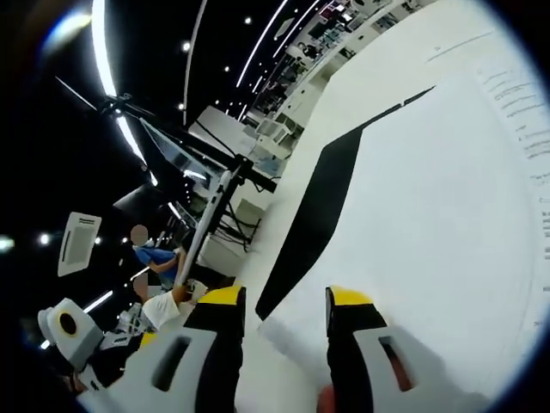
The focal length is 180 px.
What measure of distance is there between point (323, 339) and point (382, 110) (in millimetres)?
294

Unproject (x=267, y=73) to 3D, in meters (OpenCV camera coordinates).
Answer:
(-0.413, -3.949, 4.159)

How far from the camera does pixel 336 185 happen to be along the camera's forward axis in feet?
0.77

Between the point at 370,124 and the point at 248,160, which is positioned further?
the point at 248,160

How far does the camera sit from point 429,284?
0.242 ft

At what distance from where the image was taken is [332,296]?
0.10m

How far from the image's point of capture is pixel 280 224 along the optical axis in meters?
0.34

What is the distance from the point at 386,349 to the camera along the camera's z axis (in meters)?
0.05

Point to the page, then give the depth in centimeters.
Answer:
[412,214], 11.0 centimeters

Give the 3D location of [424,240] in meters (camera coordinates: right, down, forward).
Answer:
(0.094, 0.020, 0.092)

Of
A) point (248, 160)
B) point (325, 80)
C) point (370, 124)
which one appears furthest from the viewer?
point (325, 80)

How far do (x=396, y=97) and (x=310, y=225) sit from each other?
0.23 m

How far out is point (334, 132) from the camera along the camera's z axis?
1.081 ft

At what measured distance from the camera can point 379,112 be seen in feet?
0.71

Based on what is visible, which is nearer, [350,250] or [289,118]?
[350,250]

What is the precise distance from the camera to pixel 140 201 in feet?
4.04

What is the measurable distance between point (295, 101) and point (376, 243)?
266.9 centimetres

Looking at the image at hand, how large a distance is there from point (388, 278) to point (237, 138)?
441.6 cm
